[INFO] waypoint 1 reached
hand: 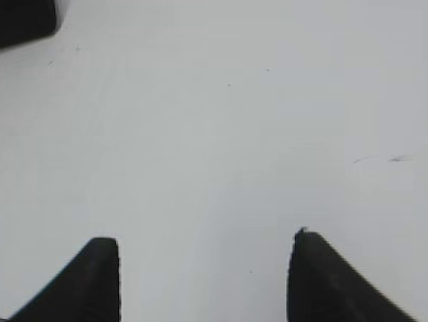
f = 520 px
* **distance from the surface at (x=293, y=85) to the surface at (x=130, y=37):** 15.0 centimeters
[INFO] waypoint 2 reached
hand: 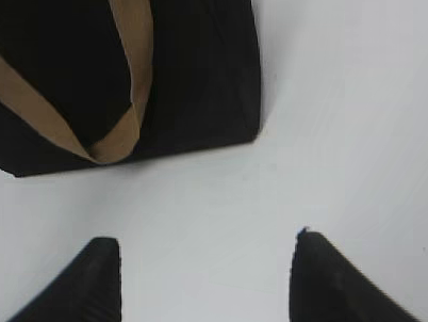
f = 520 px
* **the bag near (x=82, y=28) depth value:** 36.3 centimeters
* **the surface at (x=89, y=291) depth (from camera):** 9.2 centimeters
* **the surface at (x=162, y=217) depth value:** 47.0 centimeters
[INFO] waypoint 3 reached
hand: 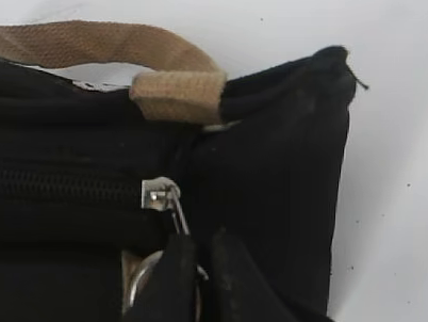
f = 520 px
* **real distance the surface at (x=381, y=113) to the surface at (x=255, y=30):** 9.3 centimeters
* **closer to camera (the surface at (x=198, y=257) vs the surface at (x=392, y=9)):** The surface at (x=198, y=257)
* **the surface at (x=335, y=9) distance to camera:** 32.7 centimeters
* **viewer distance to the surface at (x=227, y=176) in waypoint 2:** 46.8 centimeters
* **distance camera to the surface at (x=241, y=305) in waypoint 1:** 33.6 centimeters
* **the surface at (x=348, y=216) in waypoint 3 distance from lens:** 31.6 centimeters
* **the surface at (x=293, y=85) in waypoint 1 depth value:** 43.3 centimeters
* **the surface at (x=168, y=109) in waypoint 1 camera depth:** 42.0 centimeters
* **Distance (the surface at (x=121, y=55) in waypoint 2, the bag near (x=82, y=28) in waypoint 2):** 3.3 centimeters
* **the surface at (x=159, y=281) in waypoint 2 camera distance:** 45.3 centimeters
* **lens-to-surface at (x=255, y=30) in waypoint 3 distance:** 33.1 centimeters
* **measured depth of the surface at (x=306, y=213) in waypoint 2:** 44.1 centimeters
